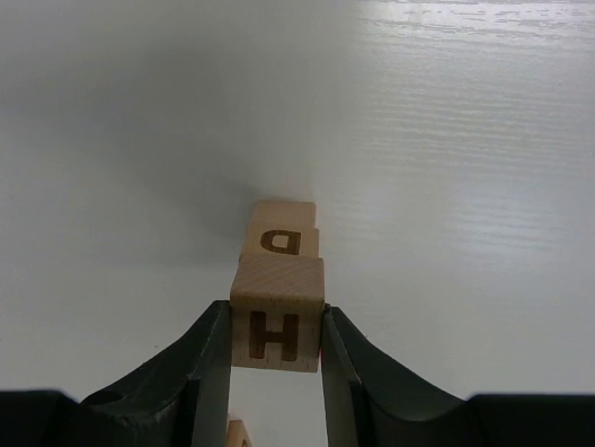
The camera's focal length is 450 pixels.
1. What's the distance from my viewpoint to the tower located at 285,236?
18.0 cm, roughly.
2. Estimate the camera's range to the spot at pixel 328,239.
It's 22.6 cm away.
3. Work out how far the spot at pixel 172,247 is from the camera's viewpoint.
Around 23.4 cm.
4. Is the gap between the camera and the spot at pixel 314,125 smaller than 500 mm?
Yes
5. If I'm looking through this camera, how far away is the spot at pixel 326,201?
Maybe 21.6 cm.
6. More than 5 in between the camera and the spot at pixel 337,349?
No
